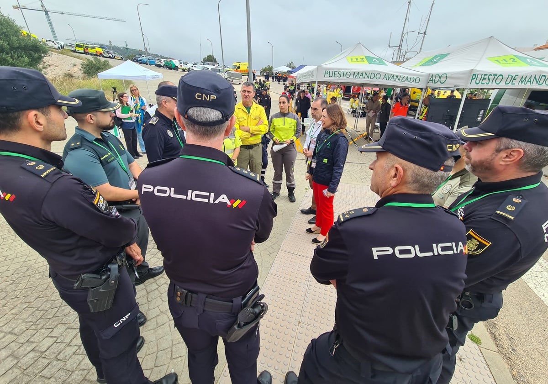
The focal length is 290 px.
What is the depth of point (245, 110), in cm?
350.0
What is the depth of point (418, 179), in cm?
114.1
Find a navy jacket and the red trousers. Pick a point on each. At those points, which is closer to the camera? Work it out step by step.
Navy jacket: pixel (394, 279), depth ≈ 107.9 cm
Red trousers: pixel (323, 208), depth ≈ 299.7 cm
Comparison: 107.9 < 299.7
Closer: navy jacket
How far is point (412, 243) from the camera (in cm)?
106.6
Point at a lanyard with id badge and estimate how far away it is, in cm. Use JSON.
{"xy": [119, 162], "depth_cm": 204.1}
